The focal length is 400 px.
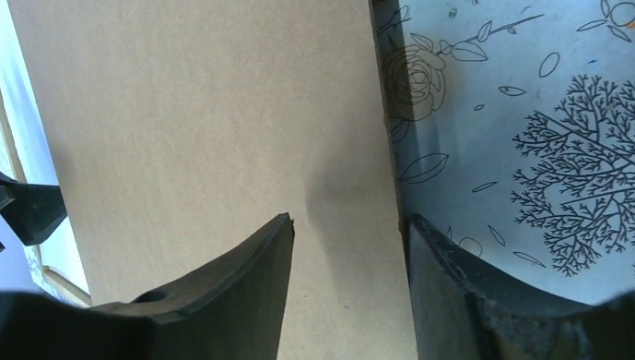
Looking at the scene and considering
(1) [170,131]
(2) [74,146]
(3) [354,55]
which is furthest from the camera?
(2) [74,146]

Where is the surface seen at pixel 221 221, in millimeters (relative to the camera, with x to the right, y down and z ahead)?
(-53, 23, 226)

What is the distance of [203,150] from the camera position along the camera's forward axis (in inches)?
8.73

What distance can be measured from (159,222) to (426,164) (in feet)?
0.667

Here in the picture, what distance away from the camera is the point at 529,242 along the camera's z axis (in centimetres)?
12.1

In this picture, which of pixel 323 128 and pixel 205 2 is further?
pixel 205 2

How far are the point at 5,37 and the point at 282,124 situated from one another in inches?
17.95

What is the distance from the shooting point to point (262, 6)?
0.548ft

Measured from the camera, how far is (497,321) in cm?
5.0

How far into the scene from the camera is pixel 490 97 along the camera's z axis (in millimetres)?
119

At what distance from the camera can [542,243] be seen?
0.118 meters

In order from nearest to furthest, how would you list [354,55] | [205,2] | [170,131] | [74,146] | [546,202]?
[546,202] → [354,55] → [205,2] → [170,131] → [74,146]

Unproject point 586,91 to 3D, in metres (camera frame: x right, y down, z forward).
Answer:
(0.073, -0.024, 0.101)

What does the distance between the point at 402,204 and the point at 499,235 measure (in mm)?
37

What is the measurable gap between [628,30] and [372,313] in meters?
0.130

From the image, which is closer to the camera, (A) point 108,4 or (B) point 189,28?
(B) point 189,28

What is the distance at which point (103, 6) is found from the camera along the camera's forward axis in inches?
10.28

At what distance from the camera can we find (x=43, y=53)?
13.89 inches

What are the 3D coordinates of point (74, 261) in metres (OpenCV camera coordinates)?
(-0.272, 0.092, 0.469)

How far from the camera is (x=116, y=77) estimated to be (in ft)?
0.895

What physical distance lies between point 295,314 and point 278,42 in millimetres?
129

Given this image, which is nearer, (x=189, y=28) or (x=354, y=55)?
(x=354, y=55)

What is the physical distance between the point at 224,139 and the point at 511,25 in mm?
143
